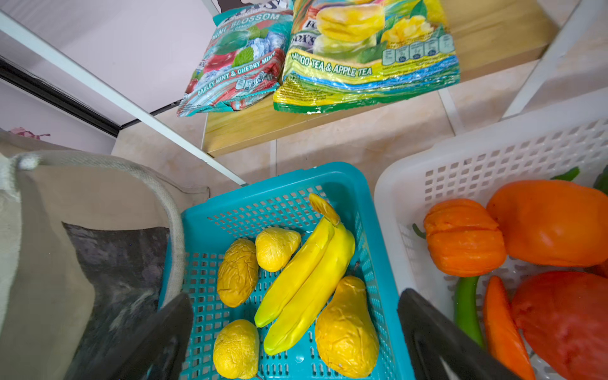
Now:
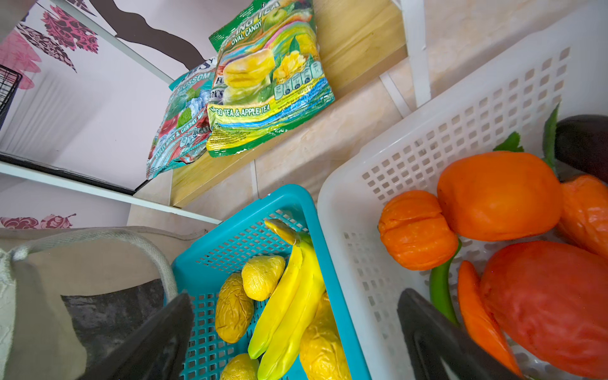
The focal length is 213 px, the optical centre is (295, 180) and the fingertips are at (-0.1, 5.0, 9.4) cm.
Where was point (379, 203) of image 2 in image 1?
[423, 203]
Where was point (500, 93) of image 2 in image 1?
[593, 126]
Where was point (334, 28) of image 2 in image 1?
[450, 6]
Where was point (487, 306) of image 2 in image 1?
[520, 321]
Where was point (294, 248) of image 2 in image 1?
[320, 227]
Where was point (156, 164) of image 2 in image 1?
[196, 101]
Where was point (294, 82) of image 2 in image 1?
[413, 51]
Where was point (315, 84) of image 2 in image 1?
[441, 60]
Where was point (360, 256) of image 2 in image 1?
[405, 250]
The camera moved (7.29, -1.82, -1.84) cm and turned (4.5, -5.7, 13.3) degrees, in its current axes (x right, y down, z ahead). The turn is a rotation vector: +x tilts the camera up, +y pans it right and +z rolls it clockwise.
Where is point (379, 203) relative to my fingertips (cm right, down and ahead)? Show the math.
Same point in image 1: (423, 203)
Lens distortion: small
Without the rotation = (423, 203) rotated by (-4.5, 5.7, -13.3) degrees = (459, 187)
Shift in x = 459 - 379 = 80 px
Pixels from centre = 459 - 295 = 164 px
Depth = (focal length × move right - pixels from centre × move ahead) / shift = (213 × 7.29 - 164 × (-1.84)) / 80 = (1552.77 - (-301.76)) / 80 = 1854.53 / 80 = 23.2 cm
Right of the camera ≈ 9.1 cm
Down from the camera ≈ 2.3 cm
Offset = (right, down, depth) - fingertips = (9.1, 2.3, 23.2) - (-0.1, 5.0, 9.4) = (9.2, -2.7, 13.8) cm
Between the fingers? no
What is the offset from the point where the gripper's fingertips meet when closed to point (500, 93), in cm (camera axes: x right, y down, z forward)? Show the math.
Same point in image 1: (593, 126)
Lens distortion: small
Without the rotation = (593, 126) rotated by (-4.5, 5.7, -13.3) degrees = (631, 59)
Shift in x = 631 - 500 = 131 px
Pixels from centre = 631 - 295 = 336 px
Depth = (focal length × move right - pixels from centre × move ahead) / shift = (213 × 7.29 - 336 × (-1.84)) / 131 = (1552.77 - (-618.24)) / 131 = 2171.01 / 131 = 16.6 cm
Right of the camera ≈ 16.0 cm
Down from the camera ≈ -6.3 cm
Offset = (right, down, depth) - fingertips = (16.0, -6.3, 16.6) - (-0.1, 5.0, 9.4) = (16.1, -11.3, 7.2) cm
Between the fingers? no
